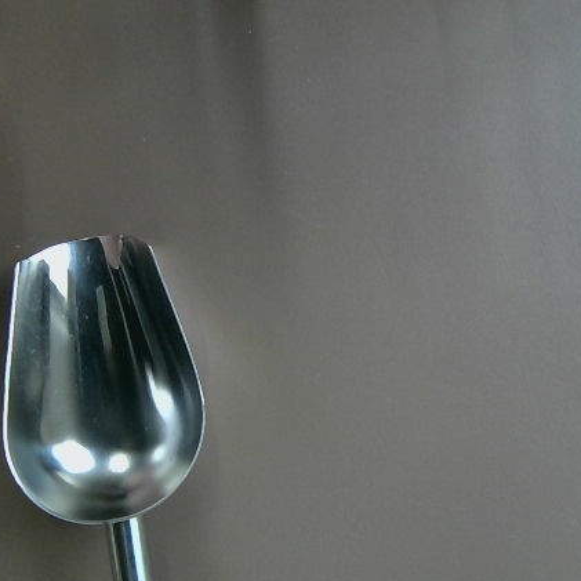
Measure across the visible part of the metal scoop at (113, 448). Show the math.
Actual size ~ 9.3 cm
Opposite edges: (3, 445), (199, 451)
Apparent size = sqrt((199 - 3)**2 + (451 - 445)**2) = 196 px
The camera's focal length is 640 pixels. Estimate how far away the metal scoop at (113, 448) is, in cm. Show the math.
Distance = focal length * actual size / apparent size = 640 * 9.3 / 196 = 30.4 cm
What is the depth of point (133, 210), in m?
0.348
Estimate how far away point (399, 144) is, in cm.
35.8
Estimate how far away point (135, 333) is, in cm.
32.7
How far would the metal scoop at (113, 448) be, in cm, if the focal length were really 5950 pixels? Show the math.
Distance = focal length * actual size / apparent size = 5950 * 9.3 / 196 = 282.3 cm
